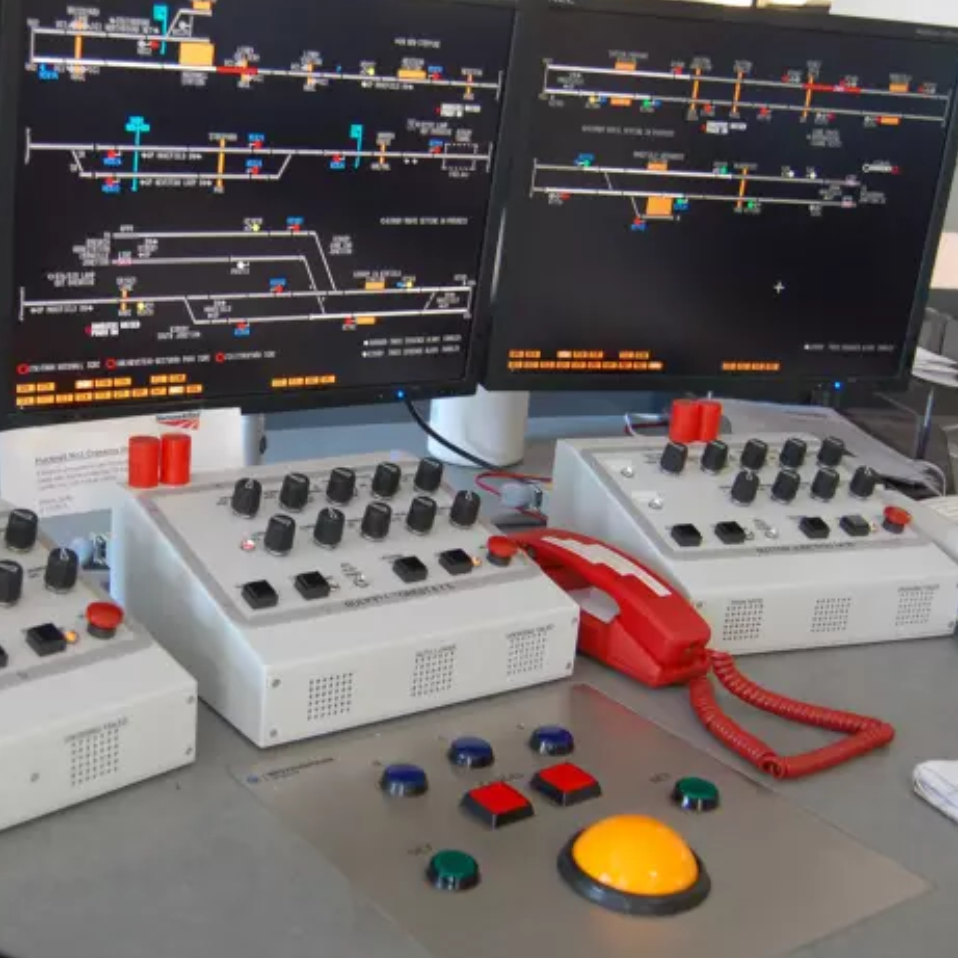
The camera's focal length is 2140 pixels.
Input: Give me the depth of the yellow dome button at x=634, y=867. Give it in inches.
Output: The depth is 53.5 inches.
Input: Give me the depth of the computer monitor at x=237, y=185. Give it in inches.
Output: The depth is 64.8 inches.
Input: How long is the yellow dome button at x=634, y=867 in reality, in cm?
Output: It's about 9.9 centimetres long.
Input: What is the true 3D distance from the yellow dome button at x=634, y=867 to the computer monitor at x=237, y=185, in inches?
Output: About 24.0 inches.
